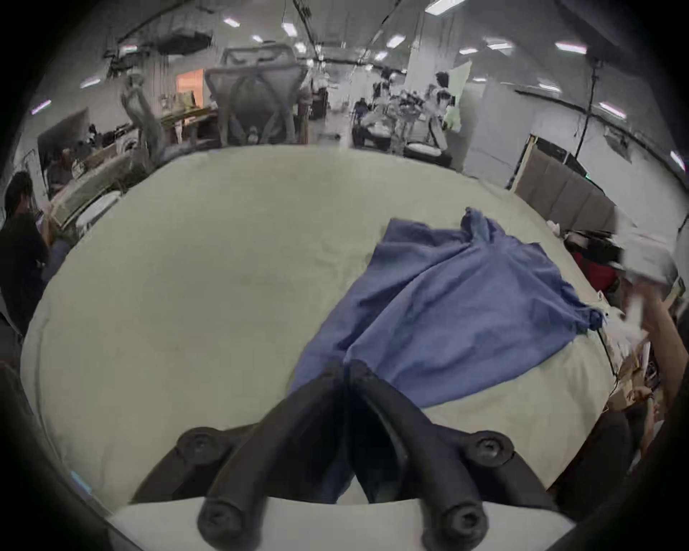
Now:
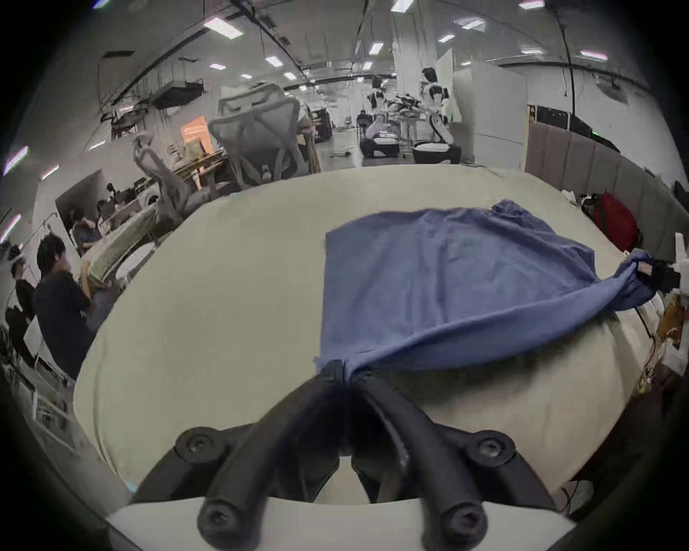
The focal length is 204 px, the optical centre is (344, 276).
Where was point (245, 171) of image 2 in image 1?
[231, 130]
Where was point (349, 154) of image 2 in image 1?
[338, 137]
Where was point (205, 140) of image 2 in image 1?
[198, 94]
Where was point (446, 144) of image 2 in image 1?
[438, 149]
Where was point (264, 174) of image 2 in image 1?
[250, 135]
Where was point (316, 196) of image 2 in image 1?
[303, 167]
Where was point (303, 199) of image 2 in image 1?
[288, 168]
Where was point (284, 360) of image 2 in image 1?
[246, 349]
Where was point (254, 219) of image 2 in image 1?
[231, 178]
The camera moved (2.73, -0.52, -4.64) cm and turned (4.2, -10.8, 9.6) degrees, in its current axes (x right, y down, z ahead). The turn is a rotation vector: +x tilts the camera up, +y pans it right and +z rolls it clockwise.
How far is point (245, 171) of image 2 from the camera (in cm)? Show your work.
Same point in image 1: (231, 130)
Lens distortion: too large to triangulate
Estimated depth ≈ 108.0 cm
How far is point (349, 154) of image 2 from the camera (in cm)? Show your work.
Same point in image 1: (338, 137)
Lens distortion: too large to triangulate
Estimated depth ≈ 376.4 cm
